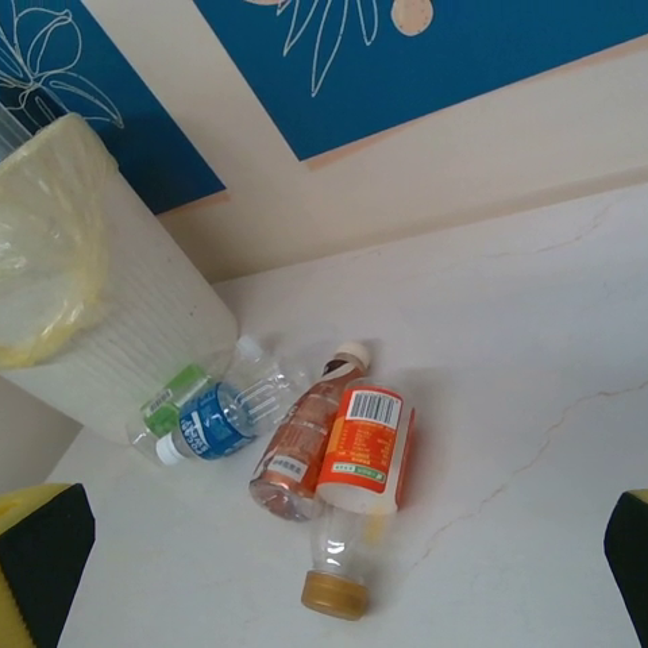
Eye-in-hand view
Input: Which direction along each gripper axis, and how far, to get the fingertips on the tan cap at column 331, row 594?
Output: left 0.4 inches, down 8.6 inches, forward 5.6 inches
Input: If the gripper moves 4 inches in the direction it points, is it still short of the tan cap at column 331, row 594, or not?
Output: yes
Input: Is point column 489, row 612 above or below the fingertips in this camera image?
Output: below
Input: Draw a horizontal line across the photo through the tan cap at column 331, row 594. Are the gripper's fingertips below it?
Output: no
